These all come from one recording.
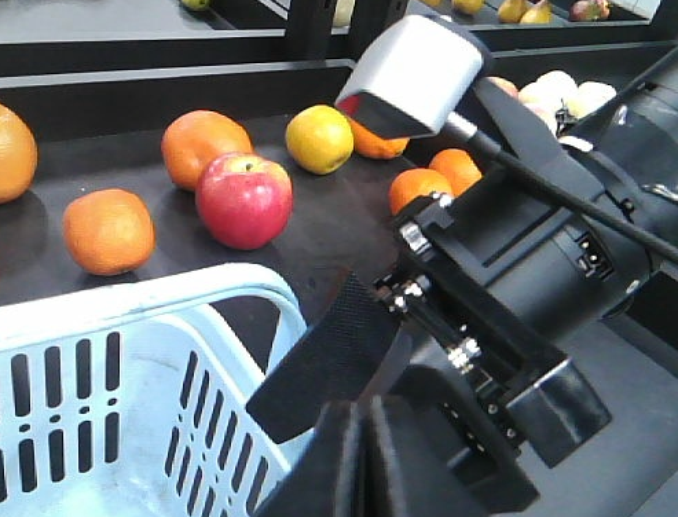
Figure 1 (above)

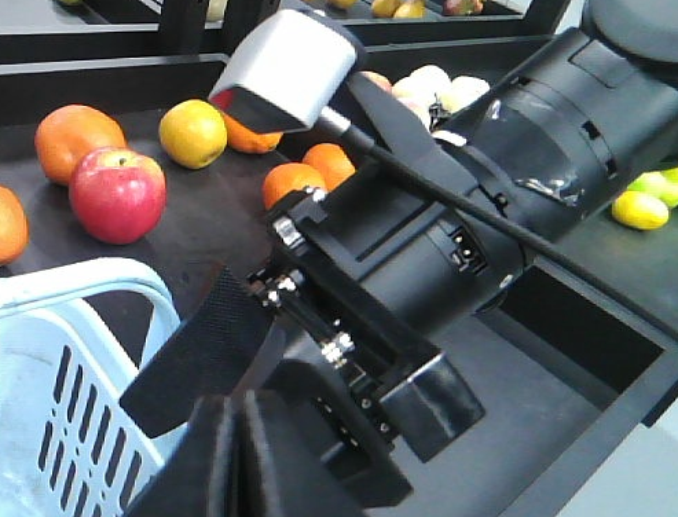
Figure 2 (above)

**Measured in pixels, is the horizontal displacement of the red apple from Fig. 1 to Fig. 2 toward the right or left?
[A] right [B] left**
B

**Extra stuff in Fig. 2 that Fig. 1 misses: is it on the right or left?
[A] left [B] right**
B

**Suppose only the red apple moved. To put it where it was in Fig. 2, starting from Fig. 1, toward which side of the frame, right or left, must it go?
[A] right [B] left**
B

